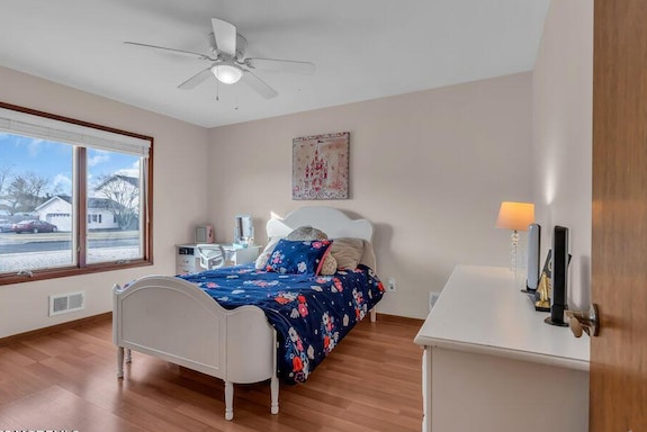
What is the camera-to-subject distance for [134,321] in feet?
7.16

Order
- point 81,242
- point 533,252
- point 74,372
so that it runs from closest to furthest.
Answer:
point 533,252, point 74,372, point 81,242

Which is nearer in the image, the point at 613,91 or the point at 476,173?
the point at 613,91

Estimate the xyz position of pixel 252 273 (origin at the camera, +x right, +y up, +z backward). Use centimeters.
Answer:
(-65, -53, -292)

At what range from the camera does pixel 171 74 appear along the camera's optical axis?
9.47ft

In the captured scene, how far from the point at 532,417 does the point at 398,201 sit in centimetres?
257

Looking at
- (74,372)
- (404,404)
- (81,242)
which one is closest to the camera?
(404,404)

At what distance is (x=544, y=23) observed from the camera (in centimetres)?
208

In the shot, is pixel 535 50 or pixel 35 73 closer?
pixel 535 50

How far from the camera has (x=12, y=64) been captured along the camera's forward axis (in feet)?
9.05

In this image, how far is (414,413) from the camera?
1860mm

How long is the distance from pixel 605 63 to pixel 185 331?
2199 mm

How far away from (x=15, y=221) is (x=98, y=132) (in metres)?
1.13

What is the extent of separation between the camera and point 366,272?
10.5 feet

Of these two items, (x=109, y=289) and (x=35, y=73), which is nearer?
(x=35, y=73)

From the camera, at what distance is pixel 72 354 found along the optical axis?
2.64 m

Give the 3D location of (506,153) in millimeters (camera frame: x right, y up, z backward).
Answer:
(1696, 577, -2892)

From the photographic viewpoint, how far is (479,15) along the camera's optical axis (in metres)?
2.00

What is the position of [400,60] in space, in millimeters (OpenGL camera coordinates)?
(633, 1285, -2599)

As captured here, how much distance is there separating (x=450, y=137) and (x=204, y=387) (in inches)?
119

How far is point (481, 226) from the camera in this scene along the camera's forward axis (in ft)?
9.85

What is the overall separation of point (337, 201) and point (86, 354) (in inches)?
107

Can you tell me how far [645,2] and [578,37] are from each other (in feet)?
3.14
